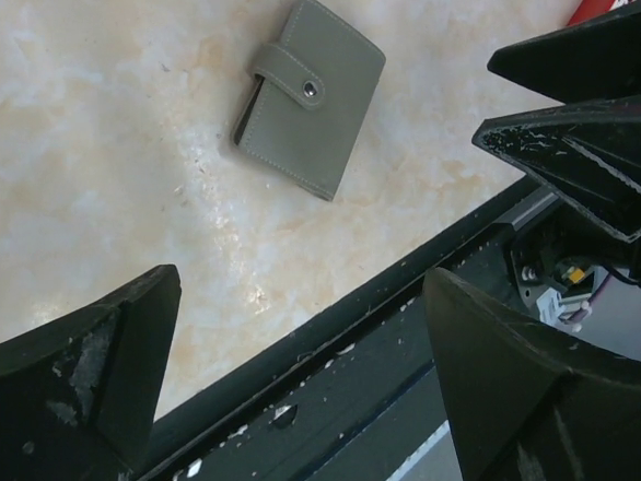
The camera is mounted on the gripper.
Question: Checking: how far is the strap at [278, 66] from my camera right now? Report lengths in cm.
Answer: Depth: 26.8 cm.

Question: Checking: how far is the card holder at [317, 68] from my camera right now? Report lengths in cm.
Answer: Depth: 28.3 cm.

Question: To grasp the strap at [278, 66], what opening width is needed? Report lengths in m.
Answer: Roughly 0.022 m.

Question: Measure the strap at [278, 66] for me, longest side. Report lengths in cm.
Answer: I'd guess 4.6 cm.

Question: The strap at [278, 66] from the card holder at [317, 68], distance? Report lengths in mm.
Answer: Roughly 27 mm in a straight line.

